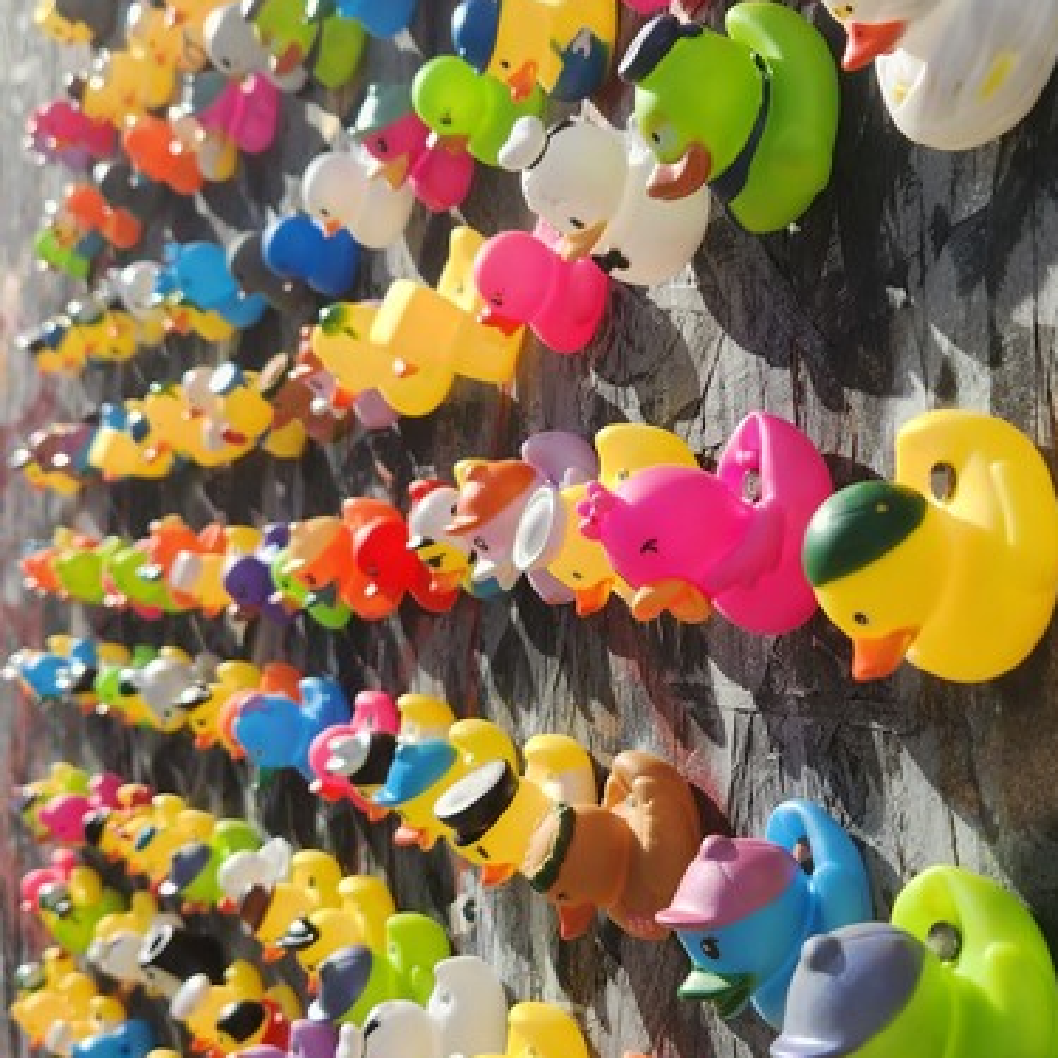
Operator: How far back from the lens is the brown rubber duck located at (619, 847) in inches? Roughly is fine. Use a full sentence.
Robot: The distance from the camera to the brown rubber duck located at (619, 847) is 22 inches.
Operator: Compute the norm of the vector from the brown rubber duck located at (619, 847) to the spot at (929, 286). Give it in inches. Roughly is fine. Use a full sentence.
Robot: A straight line from the brown rubber duck located at (619, 847) to the spot at (929, 286) would be 6 inches long.
Operator: For this image, determine the depth of the white rubber duck located at (949, 7). Give it in inches. Roughly is fine. Use a full sentence.
Robot: The image puts the white rubber duck located at (949, 7) at a depth of 17 inches.
Operator: How far into the scene is the spot at (1031, 94), counting from the camera in inches? Roughly is fine. Use a full sentence.
Robot: The camera's distance to the spot at (1031, 94) comes out to 18 inches.
Operator: Quick one: depth of the spot at (1022, 207) in inches? Roughly is fine. Use a full sentence.
Robot: The spot at (1022, 207) sits 18 inches from the camera.
Operator: Please tell me the depth of the spot at (952, 210) as seen from the camera. Give it in inches. Roughly is fine. Use a full sentence.
Robot: In this image, the depth of the spot at (952, 210) is roughly 19 inches.
Operator: What's the camera depth reading for the spot at (929, 286) in inches? Roughly is fine. Use a full sentence.
Robot: The camera is separated from the spot at (929, 286) by 19 inches.
